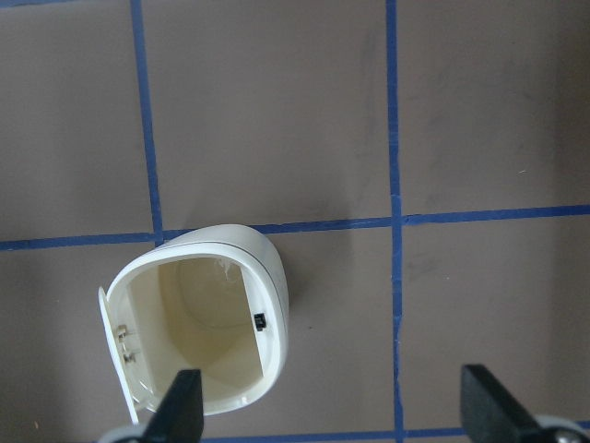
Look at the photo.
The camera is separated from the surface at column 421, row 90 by 40.5 centimetres.
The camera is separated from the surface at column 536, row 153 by 41.2 centimetres.
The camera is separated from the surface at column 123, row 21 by 40.0 centimetres.
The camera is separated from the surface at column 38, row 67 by 40.9 centimetres.
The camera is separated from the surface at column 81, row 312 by 45.0 centimetres.
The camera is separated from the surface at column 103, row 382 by 46.3 centimetres.
